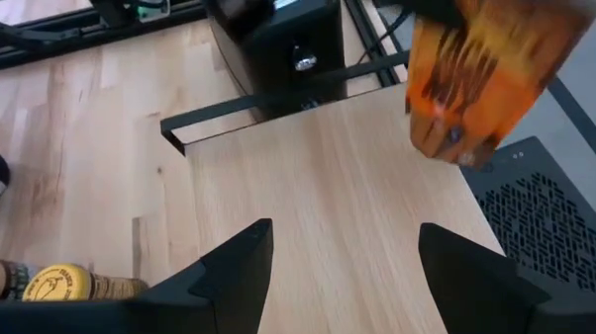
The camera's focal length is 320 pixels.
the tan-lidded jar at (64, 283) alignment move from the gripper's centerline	Left: 22 centimeters; down: 12 centimeters.
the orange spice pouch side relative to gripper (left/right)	Right.
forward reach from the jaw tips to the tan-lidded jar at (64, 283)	12 centimeters.
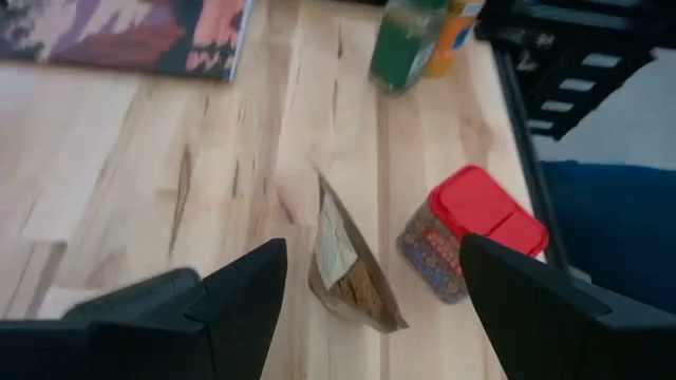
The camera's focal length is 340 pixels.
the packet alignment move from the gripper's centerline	Left: 1 centimeter; down: 4 centimeters.
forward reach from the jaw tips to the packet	5 centimeters.
